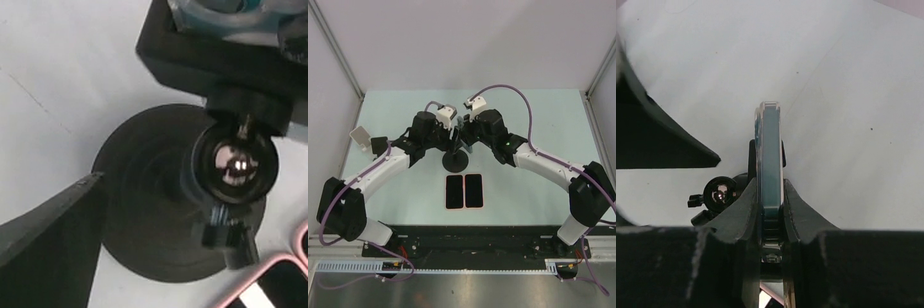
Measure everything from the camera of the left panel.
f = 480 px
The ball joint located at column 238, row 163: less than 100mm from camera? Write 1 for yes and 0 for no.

0

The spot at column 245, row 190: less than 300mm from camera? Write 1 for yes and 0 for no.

1

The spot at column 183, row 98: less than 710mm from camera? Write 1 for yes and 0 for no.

1

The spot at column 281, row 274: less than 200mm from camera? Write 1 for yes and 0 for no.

0

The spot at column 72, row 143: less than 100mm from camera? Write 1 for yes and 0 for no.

0

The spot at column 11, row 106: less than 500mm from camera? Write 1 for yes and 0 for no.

1

